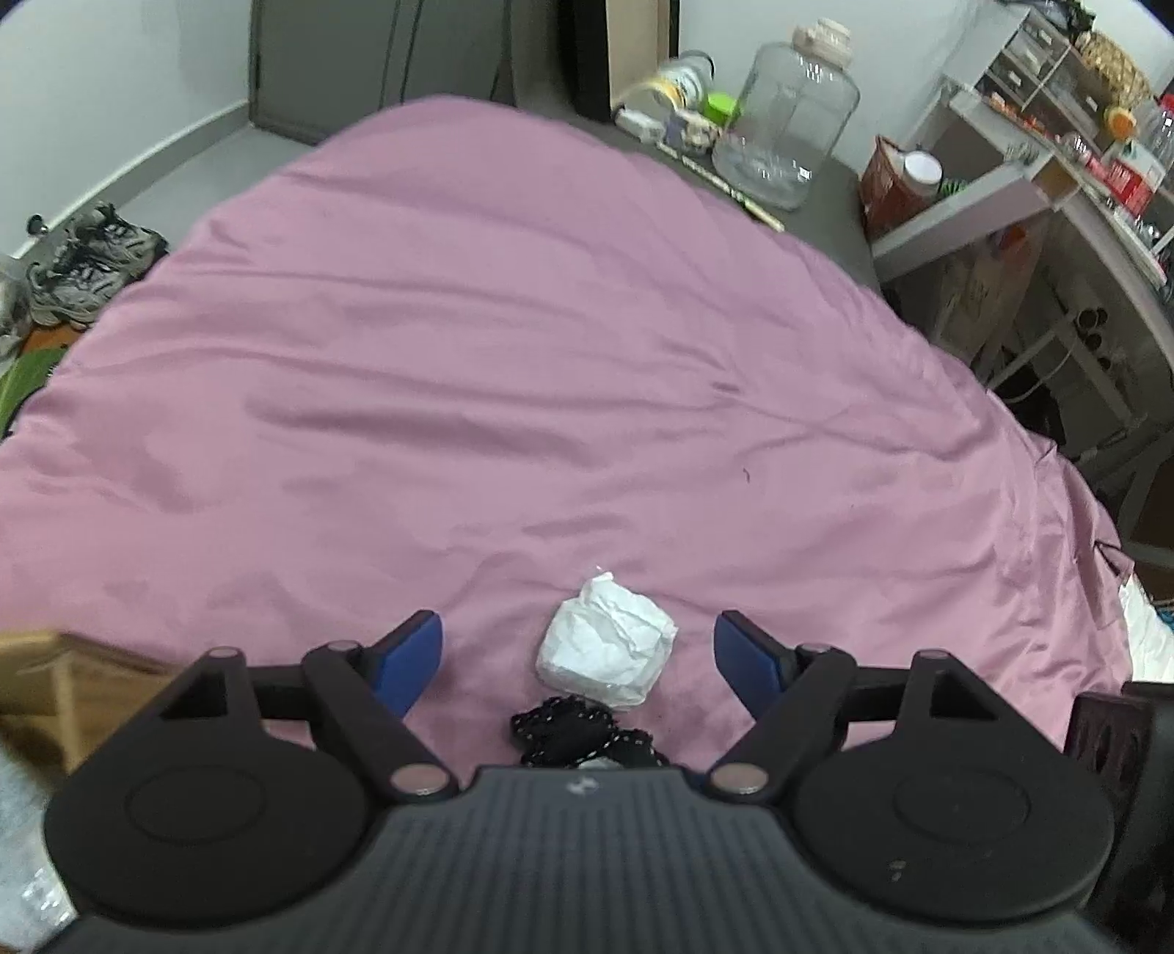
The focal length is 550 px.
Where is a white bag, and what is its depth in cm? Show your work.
Location: (605, 647)
Edge pixels: (554, 616), (660, 672)
Apparent size = sqrt((660 - 554)**2 + (672 - 616)**2) = 120 px
Physical size ~ 4.3 cm
Depth = focal length * physical size / apparent size = 550 * 4.3 / 120 = 19.7 cm
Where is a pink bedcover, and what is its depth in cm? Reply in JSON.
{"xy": [470, 359], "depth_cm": 25.5}
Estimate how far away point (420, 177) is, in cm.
30.7
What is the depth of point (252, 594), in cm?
17.8
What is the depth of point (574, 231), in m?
0.319
